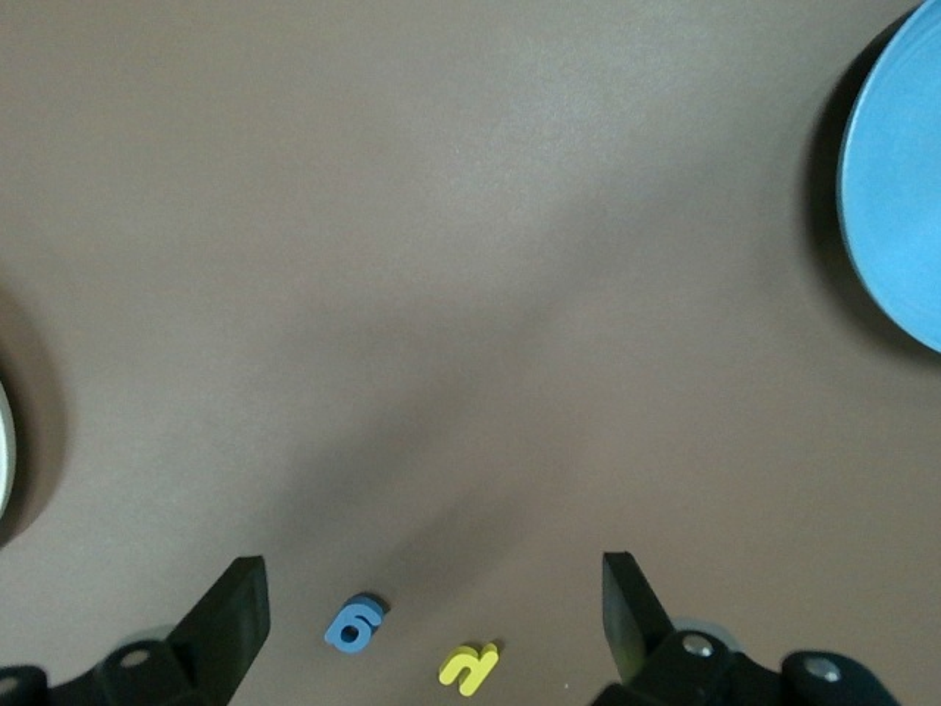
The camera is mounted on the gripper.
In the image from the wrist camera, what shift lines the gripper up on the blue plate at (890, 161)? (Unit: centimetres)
right by 22.3 / up by 14.3
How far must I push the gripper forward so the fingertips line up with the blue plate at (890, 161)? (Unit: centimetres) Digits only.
13.7
